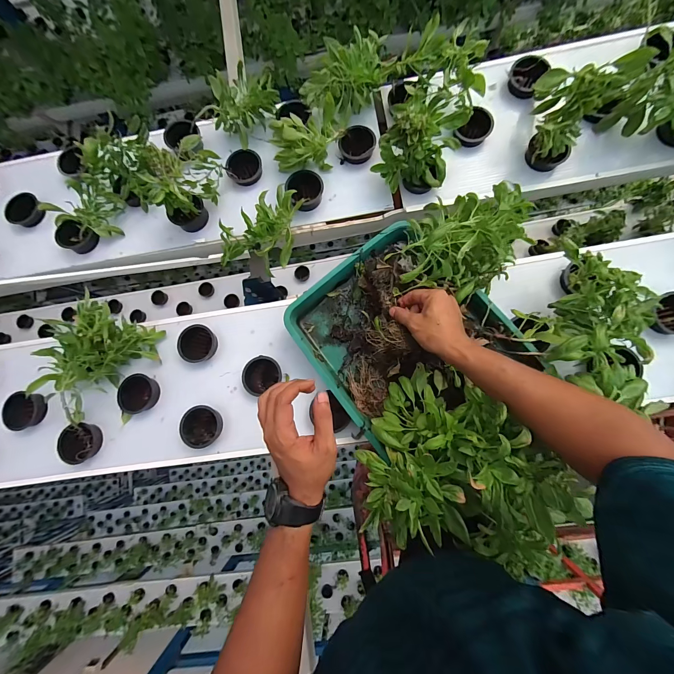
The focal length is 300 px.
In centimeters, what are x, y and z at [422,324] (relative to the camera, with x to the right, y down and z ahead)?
(11.8, -1.8, 41.8)

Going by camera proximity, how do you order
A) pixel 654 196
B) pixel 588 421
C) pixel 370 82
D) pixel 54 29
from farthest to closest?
pixel 54 29, pixel 654 196, pixel 370 82, pixel 588 421

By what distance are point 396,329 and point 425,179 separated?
1.040 feet

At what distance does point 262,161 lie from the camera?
2.096 ft

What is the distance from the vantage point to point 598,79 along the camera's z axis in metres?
0.484

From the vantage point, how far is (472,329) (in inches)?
20.30

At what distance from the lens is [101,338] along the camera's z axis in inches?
22.15

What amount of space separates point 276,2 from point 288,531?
2.252 meters

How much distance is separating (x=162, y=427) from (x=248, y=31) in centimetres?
193.8

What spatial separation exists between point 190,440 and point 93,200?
0.529 m

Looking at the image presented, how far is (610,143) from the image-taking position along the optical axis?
62.4 cm

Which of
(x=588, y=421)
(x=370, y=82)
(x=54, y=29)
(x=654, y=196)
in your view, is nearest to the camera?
(x=588, y=421)

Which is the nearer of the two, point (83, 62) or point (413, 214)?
point (413, 214)

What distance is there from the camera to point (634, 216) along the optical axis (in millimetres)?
1392

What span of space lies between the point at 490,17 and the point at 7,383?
2.420m

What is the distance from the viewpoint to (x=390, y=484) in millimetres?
381

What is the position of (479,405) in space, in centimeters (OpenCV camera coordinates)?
(20.3, 9.7, 42.6)

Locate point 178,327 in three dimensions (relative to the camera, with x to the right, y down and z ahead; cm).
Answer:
(-32.9, -2.0, 62.4)

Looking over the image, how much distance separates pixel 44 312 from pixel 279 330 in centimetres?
195.9

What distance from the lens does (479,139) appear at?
0.615 metres

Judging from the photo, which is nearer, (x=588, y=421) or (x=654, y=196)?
(x=588, y=421)

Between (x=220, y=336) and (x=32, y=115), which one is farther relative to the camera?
(x=32, y=115)

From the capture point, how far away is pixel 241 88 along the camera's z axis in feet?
1.984
